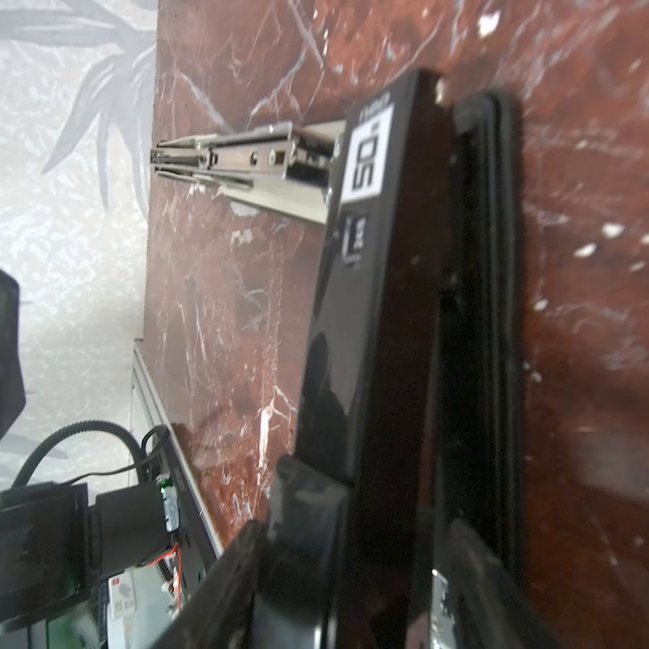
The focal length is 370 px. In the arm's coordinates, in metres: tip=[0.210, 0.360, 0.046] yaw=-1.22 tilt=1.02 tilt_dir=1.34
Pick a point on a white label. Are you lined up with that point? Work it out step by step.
White label: at (370, 138)
Spot straight below the gripper: (436, 499)
Offset right in the image ≈ 0.015 m (measured in the arm's xy plane; from this camera angle, the point appears left of the landing spot)
Offset up in the image ≈ 0.089 m
Image right, in the arm's axes = (cos(yaw), sin(yaw)) = (cos(-1.22), sin(-1.22)) = (0.344, -0.939)
Image up, in the arm's axes = (-sin(yaw), cos(yaw)) = (0.939, 0.344)
Move = offset right · image right + offset up · image up = 0.015 · (0.344, -0.939) + 0.089 · (0.939, 0.344) = (0.089, 0.017) m
Target = tip + move = (0.210, 0.360) + (0.089, 0.017) = (0.299, 0.377) m
Length of the move = √(0.089² + 0.017²) = 0.091 m
Lined up (within 0.02 m)? 0.091 ≥ 0.02, so no
